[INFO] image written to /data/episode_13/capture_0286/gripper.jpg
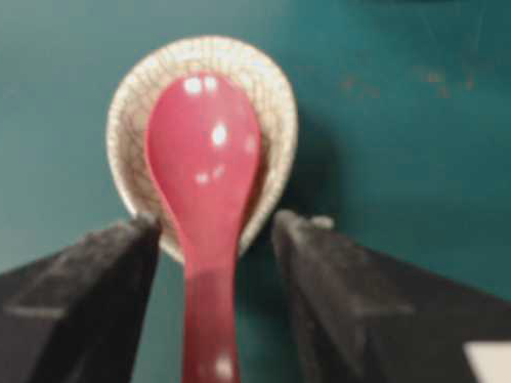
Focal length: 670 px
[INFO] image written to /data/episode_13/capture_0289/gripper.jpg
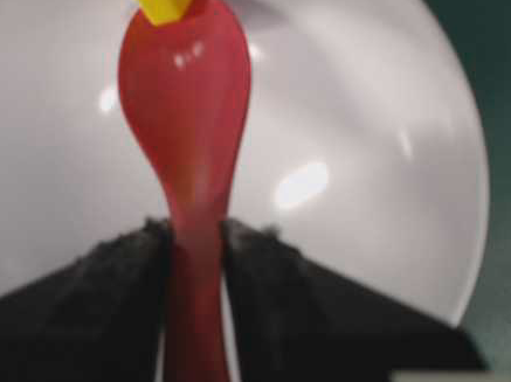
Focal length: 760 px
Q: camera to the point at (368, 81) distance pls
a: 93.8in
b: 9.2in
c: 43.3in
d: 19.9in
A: b
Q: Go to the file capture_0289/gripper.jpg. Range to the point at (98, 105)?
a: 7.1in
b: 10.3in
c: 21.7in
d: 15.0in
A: b
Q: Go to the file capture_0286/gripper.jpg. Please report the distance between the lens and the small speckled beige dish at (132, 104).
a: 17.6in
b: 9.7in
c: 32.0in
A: b
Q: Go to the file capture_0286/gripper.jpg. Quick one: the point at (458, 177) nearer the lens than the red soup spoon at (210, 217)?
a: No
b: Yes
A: a
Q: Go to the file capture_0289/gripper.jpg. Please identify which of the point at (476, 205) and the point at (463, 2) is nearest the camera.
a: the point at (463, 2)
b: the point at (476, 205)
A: b
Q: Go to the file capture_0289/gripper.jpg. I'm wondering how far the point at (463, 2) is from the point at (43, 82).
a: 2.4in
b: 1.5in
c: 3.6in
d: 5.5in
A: d
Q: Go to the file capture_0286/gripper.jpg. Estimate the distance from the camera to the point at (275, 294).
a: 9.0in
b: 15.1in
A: a
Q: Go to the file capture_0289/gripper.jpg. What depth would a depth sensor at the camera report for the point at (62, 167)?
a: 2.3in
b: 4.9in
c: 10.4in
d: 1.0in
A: c
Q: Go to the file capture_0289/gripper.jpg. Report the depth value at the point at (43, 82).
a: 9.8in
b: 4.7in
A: a
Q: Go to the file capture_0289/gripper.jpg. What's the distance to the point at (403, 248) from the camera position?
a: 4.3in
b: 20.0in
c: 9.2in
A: c
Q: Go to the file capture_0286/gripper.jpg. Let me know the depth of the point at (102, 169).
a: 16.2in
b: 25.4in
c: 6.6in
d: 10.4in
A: d
